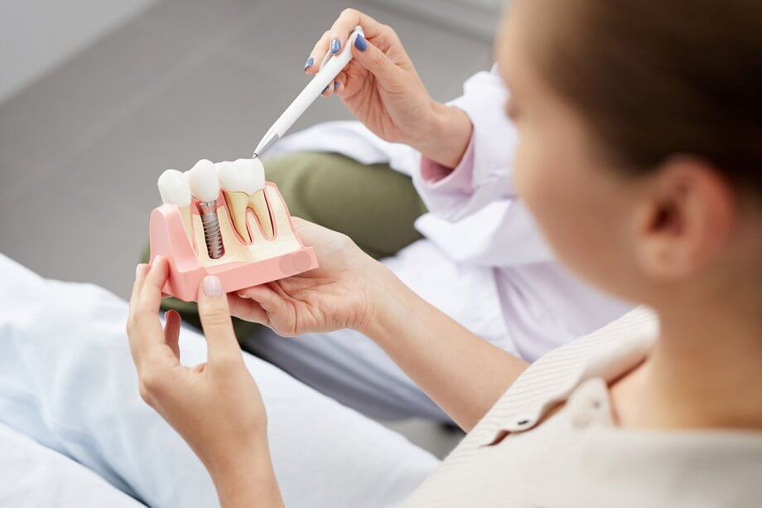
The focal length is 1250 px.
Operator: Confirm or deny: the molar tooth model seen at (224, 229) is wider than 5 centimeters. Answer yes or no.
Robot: yes
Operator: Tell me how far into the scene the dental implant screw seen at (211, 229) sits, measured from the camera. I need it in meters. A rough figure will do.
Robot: 0.80 meters or so.
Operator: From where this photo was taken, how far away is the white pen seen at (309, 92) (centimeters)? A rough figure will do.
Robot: Around 85 centimeters.
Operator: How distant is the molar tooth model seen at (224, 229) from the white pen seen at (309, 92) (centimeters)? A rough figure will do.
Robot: Somewhere around 11 centimeters.
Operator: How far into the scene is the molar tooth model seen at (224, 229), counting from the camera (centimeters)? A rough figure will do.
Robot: It's roughly 82 centimeters from the lens.
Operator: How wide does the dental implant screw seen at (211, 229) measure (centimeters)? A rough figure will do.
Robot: Maybe 1 centimeter.
